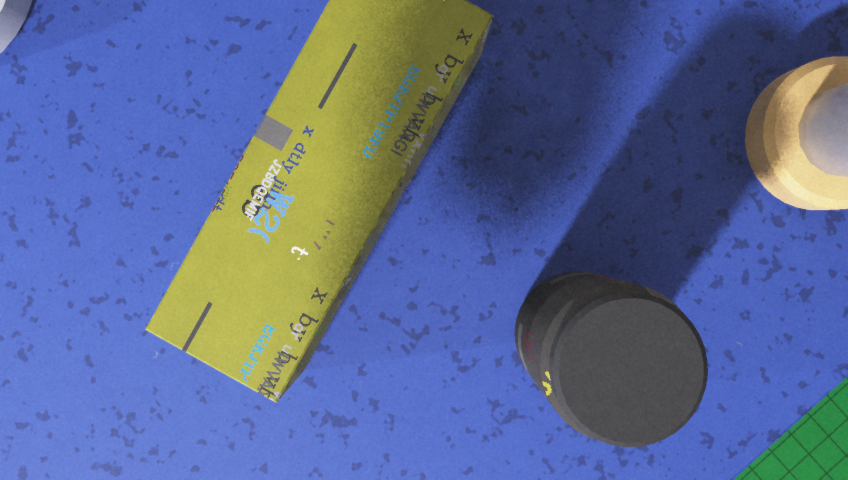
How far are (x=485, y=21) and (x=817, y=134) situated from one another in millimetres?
156

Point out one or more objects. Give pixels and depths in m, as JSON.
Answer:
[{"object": "jar", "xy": [612, 357], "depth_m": 0.373}]

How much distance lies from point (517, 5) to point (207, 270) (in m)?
0.20

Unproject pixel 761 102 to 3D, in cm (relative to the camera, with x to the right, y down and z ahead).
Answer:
(15.8, -6.4, 49.2)

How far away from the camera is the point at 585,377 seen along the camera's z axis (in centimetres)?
37.3

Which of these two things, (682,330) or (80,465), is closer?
(682,330)

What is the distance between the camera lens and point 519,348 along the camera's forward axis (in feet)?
1.58

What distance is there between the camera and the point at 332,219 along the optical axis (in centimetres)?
41.3

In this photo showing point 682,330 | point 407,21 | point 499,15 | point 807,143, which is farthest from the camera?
point 499,15

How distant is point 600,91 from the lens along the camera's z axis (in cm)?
50.9

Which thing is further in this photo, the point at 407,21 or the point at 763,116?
the point at 763,116

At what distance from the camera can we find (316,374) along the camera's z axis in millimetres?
511

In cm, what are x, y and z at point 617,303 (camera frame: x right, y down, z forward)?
(6.9, 2.3, 37.2)

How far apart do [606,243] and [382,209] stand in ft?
0.47

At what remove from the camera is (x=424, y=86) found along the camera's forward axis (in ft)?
1.35

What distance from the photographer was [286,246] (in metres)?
0.41

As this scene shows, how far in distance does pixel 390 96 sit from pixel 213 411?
7.60 inches

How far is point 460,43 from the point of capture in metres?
0.41
